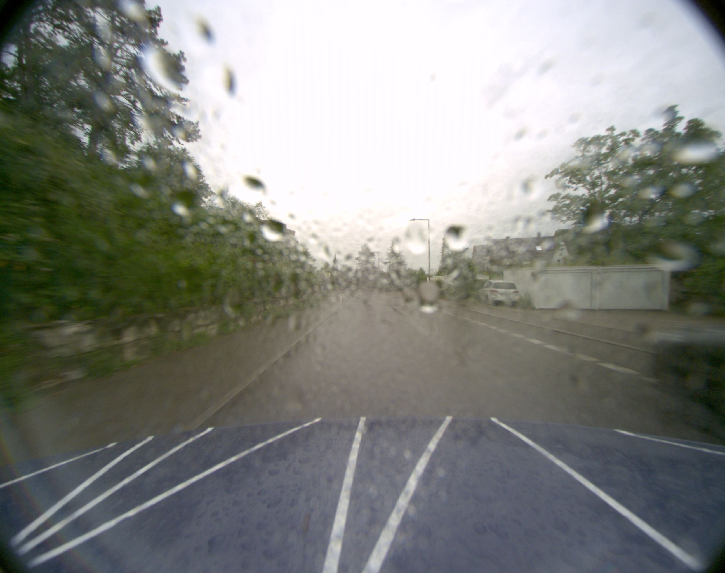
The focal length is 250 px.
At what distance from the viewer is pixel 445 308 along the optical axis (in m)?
16.0

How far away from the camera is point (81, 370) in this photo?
4.01 meters

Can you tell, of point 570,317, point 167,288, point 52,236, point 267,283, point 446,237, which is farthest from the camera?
point 446,237

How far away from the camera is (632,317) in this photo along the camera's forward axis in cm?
1095

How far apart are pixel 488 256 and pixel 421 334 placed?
49.7 m

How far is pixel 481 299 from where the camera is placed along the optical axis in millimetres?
18090

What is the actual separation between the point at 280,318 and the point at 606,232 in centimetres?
2277

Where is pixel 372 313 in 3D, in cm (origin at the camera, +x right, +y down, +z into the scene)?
(47, 141, 1466)

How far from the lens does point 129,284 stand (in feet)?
16.5

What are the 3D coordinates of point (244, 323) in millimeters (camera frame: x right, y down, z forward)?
(-4432, 1275, 9421)

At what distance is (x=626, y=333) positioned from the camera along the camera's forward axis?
7111mm

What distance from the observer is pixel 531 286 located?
1506 centimetres

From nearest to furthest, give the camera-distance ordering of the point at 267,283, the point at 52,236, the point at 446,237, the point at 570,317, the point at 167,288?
the point at 52,236 → the point at 167,288 → the point at 570,317 → the point at 267,283 → the point at 446,237

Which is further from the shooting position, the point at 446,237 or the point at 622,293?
the point at 446,237

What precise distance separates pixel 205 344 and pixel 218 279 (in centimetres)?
199

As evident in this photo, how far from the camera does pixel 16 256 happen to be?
14.8ft

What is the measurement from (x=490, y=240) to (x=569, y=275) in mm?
41231

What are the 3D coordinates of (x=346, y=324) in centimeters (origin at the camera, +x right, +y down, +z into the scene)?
(-78, 156, 1120)

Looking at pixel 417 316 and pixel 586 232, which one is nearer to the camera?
pixel 417 316

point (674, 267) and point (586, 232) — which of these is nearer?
point (674, 267)

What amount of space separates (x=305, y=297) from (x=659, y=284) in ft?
68.7

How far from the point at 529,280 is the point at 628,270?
4439mm

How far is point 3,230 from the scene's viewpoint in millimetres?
4486
